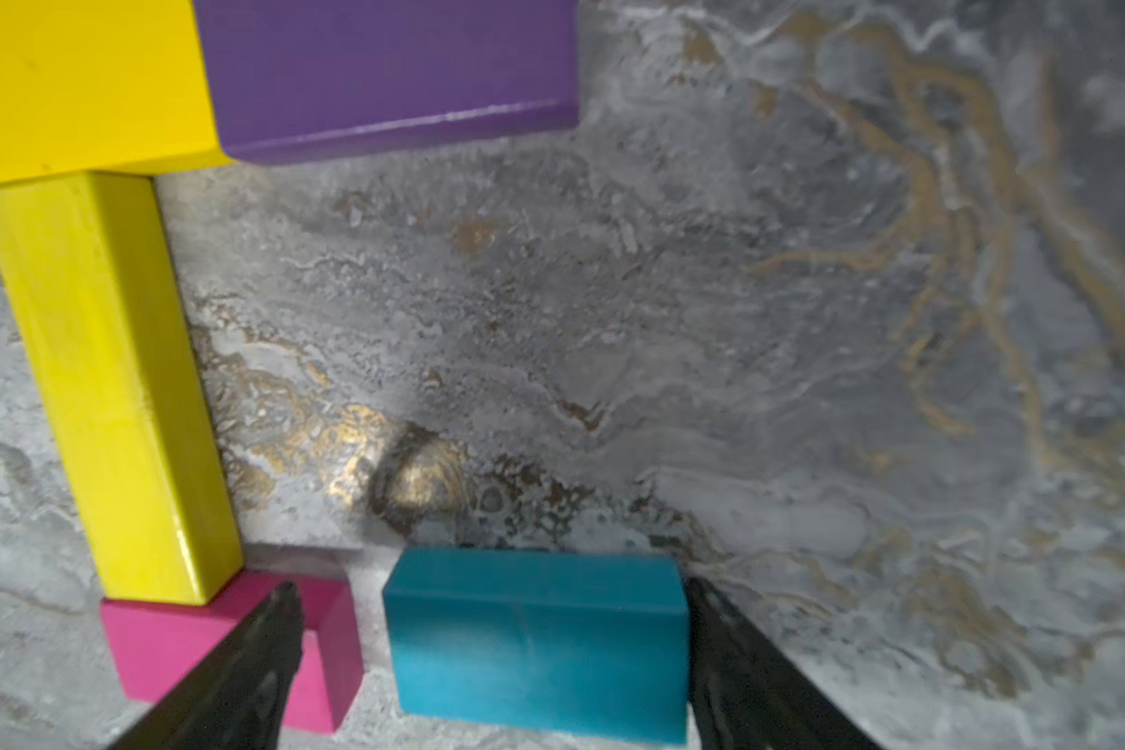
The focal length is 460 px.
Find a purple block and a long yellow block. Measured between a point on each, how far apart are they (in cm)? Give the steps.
Purple block: pixel (372, 48), depth ≈ 7.0 cm
Long yellow block: pixel (74, 231), depth ≈ 9.0 cm
Offset across the image ≈ 6.7 cm
Depth offset = 9.0 − 7.0 = 2.0 cm
Distance = √(offset across the image² + depth offset²) = √(6.7² + 2.0²) = 7.0 cm
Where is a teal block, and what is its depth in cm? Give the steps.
Location: (531, 639)
Opposite edges: (389, 638), (688, 651)
Span in pixels = √((688 − 389)² + (651 − 638)²) = 299 px
Actual span ≈ 5.7 cm
Depth = focal length × actual span / span in pixels = 460 × 5.7 / 299 = 8.8 cm
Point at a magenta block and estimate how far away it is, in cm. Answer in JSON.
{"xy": [161, 636], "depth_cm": 11.1}
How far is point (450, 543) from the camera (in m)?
0.106
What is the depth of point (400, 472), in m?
0.104
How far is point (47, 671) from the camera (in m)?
0.146
